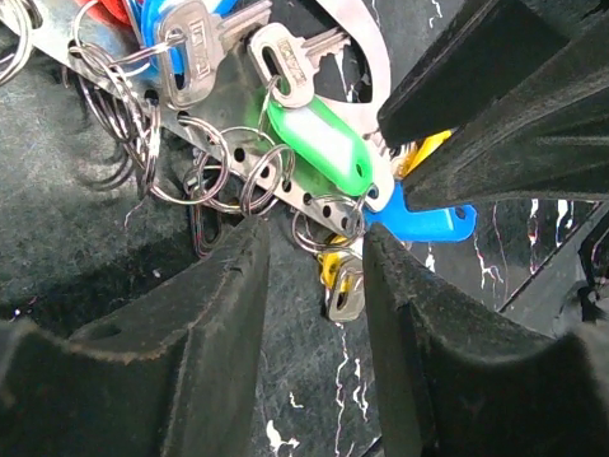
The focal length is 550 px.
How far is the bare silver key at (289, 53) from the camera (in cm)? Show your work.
Real size ~ 2.1 cm
Edges: (257, 32), (317, 71)
Size in pixels = sqrt((317 - 257)**2 + (71 - 32)**2) = 72 px
Depth = focal length * real size / size in pixels = 550 * 2.1 / 72 = 16.0 cm
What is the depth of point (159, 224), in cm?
14.6
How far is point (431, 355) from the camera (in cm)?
6.2
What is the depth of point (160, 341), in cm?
6.7
